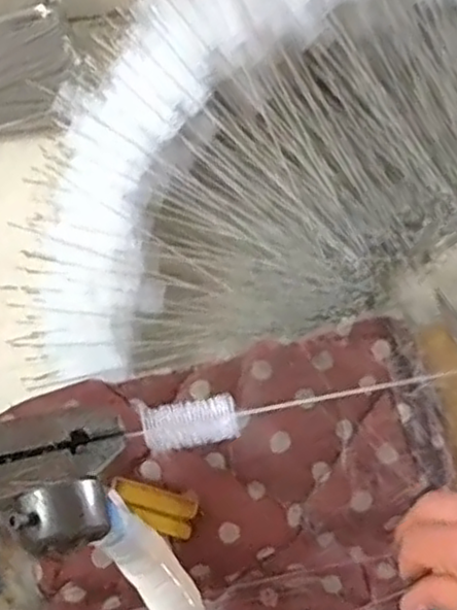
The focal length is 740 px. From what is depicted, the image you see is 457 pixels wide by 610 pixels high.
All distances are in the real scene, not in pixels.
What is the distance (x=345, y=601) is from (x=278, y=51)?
0.353 m

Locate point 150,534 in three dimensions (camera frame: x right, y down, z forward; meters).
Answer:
(-0.038, 0.112, 0.350)

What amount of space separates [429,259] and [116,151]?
235mm

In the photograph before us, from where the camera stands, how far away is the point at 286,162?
52.0 centimetres

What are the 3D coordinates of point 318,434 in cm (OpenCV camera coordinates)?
(5.1, 7.5, 42.4)

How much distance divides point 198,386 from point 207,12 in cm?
23.5

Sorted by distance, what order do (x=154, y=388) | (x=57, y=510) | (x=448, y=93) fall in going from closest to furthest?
(x=57, y=510), (x=154, y=388), (x=448, y=93)

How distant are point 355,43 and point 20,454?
1.245 ft

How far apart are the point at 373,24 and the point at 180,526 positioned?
364 mm

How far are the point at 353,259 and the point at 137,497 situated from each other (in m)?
0.227

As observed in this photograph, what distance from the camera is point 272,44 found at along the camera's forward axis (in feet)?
1.720

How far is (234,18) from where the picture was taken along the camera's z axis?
509 mm

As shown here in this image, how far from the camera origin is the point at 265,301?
501 mm

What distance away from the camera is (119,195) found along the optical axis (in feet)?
1.549

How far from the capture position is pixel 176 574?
36.1cm

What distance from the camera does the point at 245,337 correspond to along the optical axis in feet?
1.602

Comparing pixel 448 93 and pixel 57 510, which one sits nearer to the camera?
pixel 57 510

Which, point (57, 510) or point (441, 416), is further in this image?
point (441, 416)

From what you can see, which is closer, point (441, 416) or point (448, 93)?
point (441, 416)

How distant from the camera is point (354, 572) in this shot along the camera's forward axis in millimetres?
443

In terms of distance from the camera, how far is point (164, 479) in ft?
1.344

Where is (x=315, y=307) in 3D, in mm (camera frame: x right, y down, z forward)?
(56, 4, 510)

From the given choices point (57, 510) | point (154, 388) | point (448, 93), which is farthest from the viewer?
point (448, 93)
